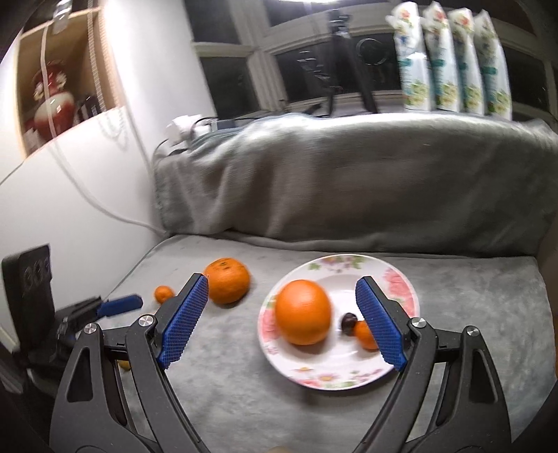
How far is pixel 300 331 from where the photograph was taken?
18.8 cm

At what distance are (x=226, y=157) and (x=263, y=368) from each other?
12.20 inches

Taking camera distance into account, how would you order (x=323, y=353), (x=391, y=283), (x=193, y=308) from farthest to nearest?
(x=391, y=283) → (x=323, y=353) → (x=193, y=308)

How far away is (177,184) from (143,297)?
26.4cm

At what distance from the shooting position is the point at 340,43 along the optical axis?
248 mm

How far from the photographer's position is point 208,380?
194mm

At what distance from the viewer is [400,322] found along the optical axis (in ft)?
0.23

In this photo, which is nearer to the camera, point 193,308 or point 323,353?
point 193,308

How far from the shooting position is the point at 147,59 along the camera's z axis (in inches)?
15.57

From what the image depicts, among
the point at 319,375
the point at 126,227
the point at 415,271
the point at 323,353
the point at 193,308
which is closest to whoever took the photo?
the point at 193,308

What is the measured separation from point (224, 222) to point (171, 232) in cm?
19.3

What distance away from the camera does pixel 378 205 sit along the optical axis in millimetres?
269

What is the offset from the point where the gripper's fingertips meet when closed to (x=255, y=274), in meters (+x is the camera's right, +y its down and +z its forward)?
(-0.043, 0.052, 0.213)

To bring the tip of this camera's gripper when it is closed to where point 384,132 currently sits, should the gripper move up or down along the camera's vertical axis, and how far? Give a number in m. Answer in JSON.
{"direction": "up", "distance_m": 0.139}

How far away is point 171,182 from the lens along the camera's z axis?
1.494 ft

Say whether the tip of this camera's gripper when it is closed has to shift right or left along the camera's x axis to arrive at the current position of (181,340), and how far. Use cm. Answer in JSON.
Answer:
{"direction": "left", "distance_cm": 4.3}

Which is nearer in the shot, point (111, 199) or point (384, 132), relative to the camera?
point (384, 132)

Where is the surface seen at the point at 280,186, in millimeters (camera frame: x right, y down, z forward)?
(1, -51, 329)

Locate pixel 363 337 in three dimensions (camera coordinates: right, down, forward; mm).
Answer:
(81, 114, 175)

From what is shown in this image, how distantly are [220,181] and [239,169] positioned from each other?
5.2cm

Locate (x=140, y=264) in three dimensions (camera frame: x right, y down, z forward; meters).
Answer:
(-0.357, 0.114, 0.455)

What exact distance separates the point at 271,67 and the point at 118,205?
0.94 metres

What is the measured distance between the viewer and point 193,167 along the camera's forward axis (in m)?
0.36

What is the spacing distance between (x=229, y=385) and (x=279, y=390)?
0.194 ft

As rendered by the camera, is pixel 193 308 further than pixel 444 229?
No

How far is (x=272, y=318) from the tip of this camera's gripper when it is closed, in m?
0.13

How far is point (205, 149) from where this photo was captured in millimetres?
349
